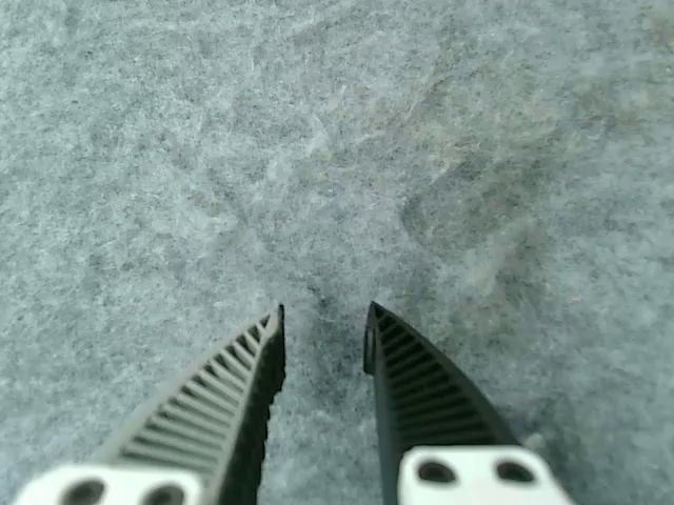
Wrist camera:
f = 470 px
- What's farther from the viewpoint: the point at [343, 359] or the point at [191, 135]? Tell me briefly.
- Probably the point at [191, 135].
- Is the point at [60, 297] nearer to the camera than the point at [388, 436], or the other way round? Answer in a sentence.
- The point at [388, 436] is in front.
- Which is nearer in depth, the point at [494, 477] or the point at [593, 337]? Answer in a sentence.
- It's the point at [494, 477].
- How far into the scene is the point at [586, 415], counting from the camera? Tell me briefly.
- Close to 0.134 m.
